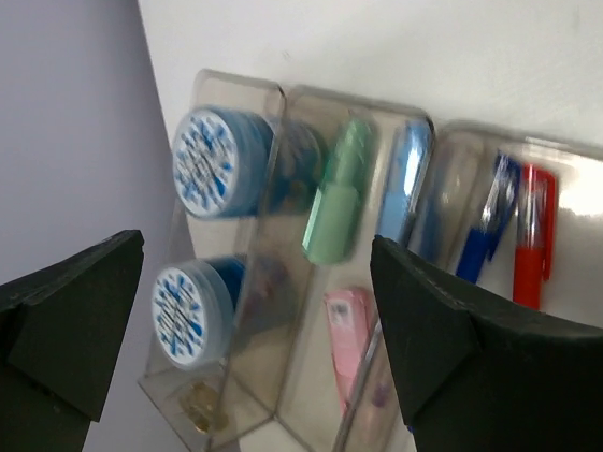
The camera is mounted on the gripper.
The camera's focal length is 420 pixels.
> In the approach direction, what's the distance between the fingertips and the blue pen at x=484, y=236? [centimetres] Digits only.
2.7
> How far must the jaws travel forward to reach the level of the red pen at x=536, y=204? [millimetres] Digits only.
30
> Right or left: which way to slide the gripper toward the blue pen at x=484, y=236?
right
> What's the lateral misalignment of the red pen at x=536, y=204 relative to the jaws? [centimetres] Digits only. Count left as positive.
-11.9
